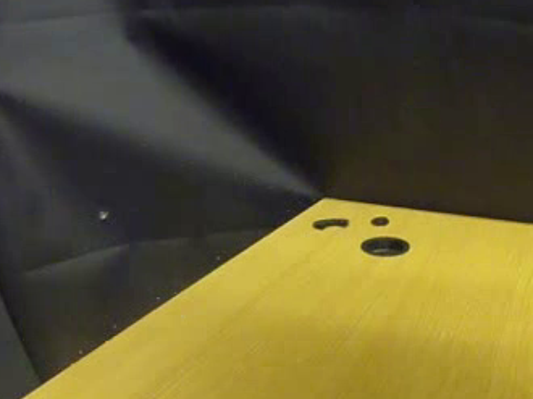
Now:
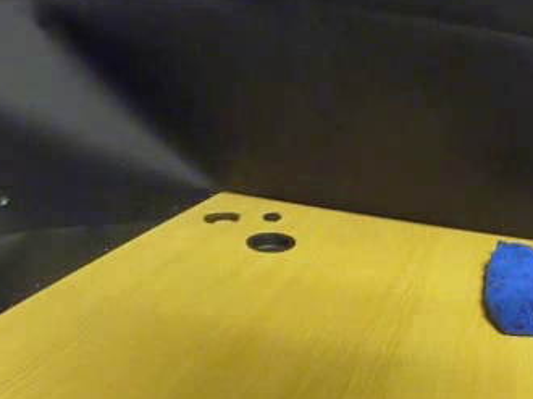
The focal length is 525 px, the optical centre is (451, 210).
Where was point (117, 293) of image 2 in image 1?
[241, 300]
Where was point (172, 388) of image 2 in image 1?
[317, 392]
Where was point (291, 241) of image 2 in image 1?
[404, 244]
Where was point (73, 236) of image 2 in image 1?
[176, 245]
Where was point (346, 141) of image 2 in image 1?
[456, 144]
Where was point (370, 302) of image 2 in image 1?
[496, 301]
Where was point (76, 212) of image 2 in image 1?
[179, 221]
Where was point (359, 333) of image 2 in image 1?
[490, 331]
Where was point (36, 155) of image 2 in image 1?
[135, 167]
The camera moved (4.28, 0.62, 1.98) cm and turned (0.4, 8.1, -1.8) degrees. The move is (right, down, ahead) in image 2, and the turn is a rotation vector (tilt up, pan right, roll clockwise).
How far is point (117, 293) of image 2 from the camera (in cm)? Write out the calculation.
Same point in image 1: (241, 300)
Lens distortion: too large to triangulate
Depth by eye ≈ 39.9 cm
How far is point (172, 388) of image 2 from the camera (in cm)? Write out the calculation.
Same point in image 1: (317, 392)
Lens distortion: too large to triangulate
Depth by eye ≈ 29.3 cm
